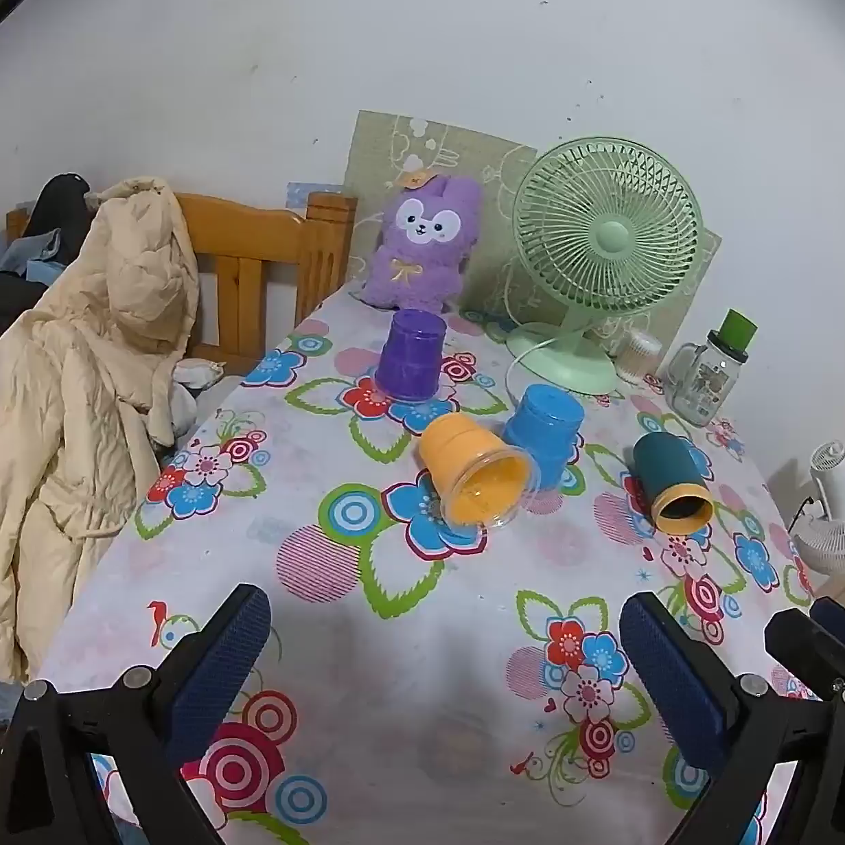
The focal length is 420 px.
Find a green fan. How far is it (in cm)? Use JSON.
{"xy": [607, 222], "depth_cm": 35.6}
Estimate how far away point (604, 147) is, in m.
0.317
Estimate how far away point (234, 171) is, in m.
0.509
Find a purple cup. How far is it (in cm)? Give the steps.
Location: (408, 371)
Opposite edges: (402, 402), (418, 310)
Apparent span = √((418 − 402)² + (402 − 310)²) = 93 px
Physical span ≈ 9.3 cm
Depth = focal length × physical span / apparent span = 420 × 9.3 / 93 = 42.0 cm
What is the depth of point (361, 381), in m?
0.432
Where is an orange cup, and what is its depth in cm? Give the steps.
Location: (500, 476)
Opposite edges: (419, 446), (517, 507)
Apparent span = √((517 − 419)² + (507 − 446)²) = 115 px
Physical span ≈ 9.3 cm
Depth = focal length × physical span / apparent span = 420 × 9.3 / 115 = 34.0 cm
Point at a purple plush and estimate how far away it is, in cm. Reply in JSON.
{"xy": [431, 225], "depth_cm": 50.2}
